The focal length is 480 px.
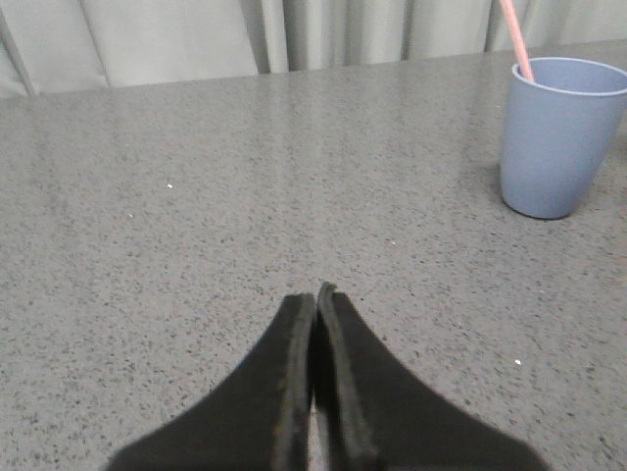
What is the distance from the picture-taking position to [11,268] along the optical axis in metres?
0.335

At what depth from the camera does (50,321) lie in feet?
0.963

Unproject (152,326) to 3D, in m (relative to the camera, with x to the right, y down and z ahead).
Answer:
(-0.097, 0.067, 0.288)

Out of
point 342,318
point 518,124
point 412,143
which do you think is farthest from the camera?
point 412,143

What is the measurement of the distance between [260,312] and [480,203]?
0.679 feet

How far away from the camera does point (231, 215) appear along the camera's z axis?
0.384m

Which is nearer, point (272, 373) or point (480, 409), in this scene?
point (272, 373)

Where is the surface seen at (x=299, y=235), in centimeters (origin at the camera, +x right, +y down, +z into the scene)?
(-1.1, 1.7, 36.0)

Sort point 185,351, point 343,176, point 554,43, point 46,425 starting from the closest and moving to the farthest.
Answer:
point 46,425 < point 185,351 < point 343,176 < point 554,43

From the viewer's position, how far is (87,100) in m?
0.590

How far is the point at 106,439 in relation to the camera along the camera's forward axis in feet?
0.755

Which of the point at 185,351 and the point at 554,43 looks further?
the point at 554,43

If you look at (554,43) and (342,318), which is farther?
(554,43)

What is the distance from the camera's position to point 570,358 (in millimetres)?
265

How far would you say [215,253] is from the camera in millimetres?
345

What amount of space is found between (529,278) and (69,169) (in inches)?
15.83

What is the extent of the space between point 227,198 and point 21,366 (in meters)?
0.191

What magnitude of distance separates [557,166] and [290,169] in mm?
220

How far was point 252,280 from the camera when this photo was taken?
0.321 meters

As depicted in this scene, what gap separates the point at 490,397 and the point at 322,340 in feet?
0.591

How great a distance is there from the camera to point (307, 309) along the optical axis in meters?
0.109

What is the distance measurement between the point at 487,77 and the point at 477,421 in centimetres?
64.8

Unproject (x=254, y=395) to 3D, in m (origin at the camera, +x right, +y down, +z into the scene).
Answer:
(-0.009, 0.027, 0.072)
